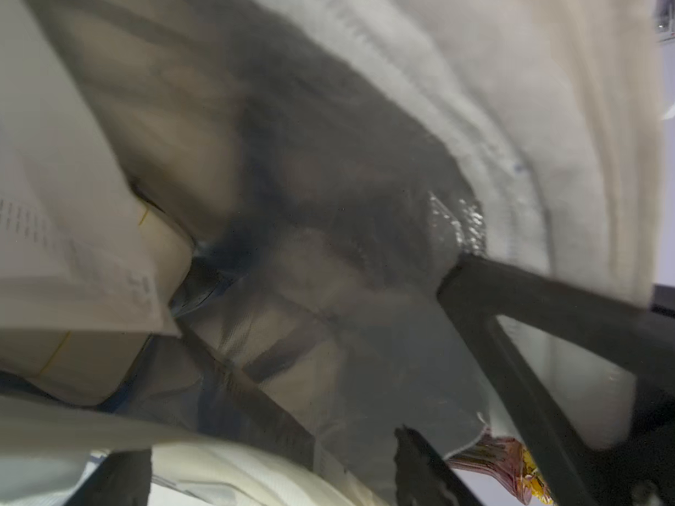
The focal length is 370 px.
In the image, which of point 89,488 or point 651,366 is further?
point 651,366

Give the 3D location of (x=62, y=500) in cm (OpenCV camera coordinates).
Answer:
(-19.8, 16.7, 24.2)

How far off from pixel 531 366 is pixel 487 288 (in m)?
0.028

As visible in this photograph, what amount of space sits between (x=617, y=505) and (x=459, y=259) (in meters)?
0.067

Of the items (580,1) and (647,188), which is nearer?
(580,1)

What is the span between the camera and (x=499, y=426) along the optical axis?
0.138 m

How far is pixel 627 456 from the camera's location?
111 mm

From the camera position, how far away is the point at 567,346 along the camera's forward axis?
0.366 feet

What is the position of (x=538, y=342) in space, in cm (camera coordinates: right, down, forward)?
(5.4, 2.3, 11.5)

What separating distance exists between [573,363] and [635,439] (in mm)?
22

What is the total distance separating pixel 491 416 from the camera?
14.1 centimetres

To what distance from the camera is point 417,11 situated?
0.051 meters

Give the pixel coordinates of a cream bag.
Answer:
(301, 493)

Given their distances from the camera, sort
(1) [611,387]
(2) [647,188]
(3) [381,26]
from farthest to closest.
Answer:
1. (1) [611,387]
2. (2) [647,188]
3. (3) [381,26]

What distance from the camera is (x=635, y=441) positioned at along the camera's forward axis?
0.110m

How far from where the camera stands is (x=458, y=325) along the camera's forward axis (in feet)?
0.394

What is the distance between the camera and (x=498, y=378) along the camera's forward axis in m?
0.118

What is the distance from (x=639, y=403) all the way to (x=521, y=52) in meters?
0.097
